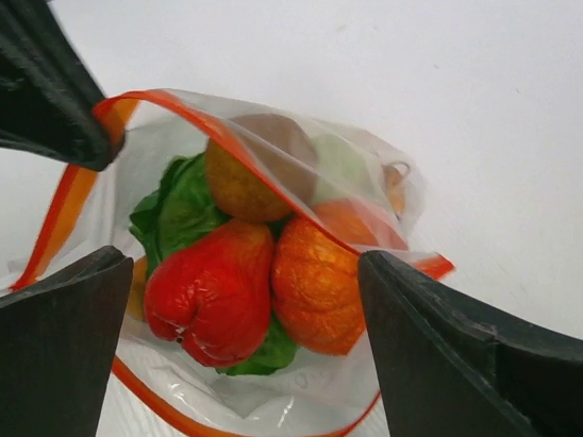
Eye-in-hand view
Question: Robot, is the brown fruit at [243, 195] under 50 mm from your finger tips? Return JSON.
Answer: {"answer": false}

